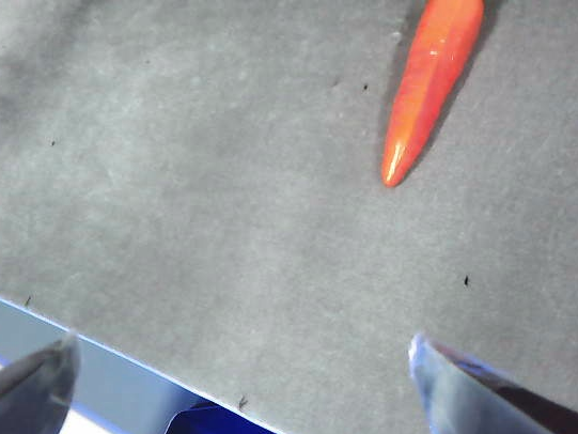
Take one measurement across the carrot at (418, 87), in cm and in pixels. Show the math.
Real size ≈ 3.2 cm
Edges: (400, 81), (446, 97)
Size in pixels = √((446 - 400)² + (97 - 81)²) = 49 px
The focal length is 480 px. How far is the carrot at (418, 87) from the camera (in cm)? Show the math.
Distance from the camera = focal length × real size / size in pixels = 480 × 3.2 / 49 = 31.3 cm
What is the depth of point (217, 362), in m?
0.340
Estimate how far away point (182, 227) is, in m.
0.386
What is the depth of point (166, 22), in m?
0.467
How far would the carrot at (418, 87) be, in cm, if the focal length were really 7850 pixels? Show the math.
Distance from the camera = focal length × real size / size in pixels = 7850 × 3.2 / 49 = 512.7 cm
